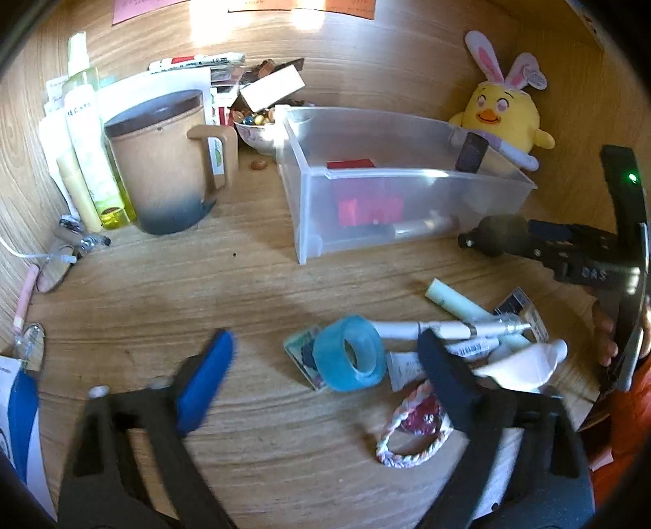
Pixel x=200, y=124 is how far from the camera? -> 155 mm
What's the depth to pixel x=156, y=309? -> 148 mm
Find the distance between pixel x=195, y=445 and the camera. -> 96 mm
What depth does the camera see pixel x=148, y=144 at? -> 128 mm
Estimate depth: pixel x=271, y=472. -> 93 mm
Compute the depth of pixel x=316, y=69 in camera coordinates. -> 289 mm
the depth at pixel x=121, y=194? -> 179 mm
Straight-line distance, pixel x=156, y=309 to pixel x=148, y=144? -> 119 mm
